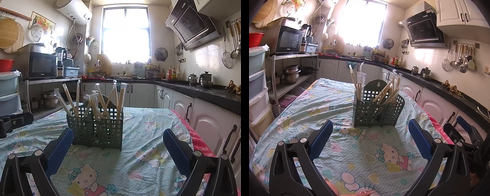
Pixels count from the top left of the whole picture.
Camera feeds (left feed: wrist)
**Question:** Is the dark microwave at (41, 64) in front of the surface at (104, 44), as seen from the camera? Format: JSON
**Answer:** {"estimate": true}

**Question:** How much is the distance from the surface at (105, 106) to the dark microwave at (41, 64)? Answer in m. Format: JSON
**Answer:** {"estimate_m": 1.015}

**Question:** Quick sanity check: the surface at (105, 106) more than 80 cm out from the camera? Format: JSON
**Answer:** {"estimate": false}

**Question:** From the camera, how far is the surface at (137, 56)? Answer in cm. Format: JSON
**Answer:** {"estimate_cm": 233.2}

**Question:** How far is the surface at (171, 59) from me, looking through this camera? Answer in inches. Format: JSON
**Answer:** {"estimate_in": 84.1}

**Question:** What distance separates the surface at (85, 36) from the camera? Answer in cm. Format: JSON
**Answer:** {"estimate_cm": 199.3}

